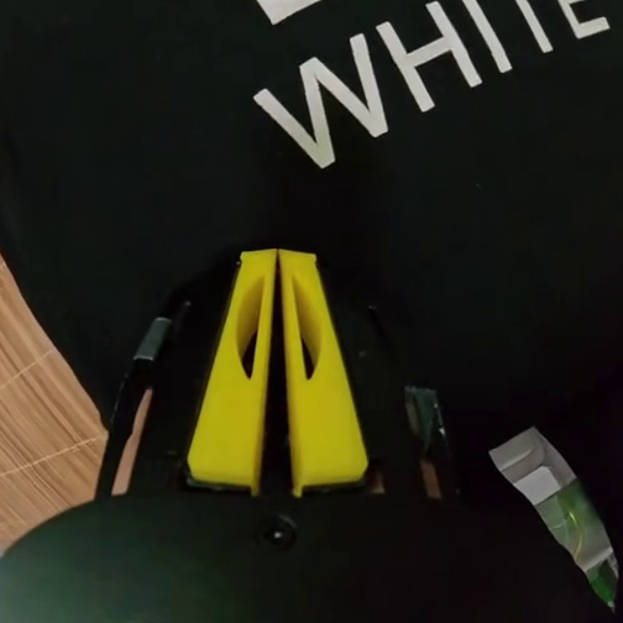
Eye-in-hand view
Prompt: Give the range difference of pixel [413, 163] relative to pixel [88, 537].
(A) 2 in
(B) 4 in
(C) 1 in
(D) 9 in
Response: (B) 4 in

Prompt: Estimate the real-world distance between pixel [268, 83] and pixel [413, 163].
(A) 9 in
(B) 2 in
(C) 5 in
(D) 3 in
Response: (D) 3 in

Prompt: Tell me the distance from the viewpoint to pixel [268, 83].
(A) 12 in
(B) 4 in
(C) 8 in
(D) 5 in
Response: (D) 5 in

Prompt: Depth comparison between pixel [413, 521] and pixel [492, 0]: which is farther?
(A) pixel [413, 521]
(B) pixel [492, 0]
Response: (B) pixel [492, 0]

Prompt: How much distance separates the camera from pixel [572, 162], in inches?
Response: 6 in

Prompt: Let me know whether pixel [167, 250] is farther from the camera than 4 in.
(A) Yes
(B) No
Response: (A) Yes

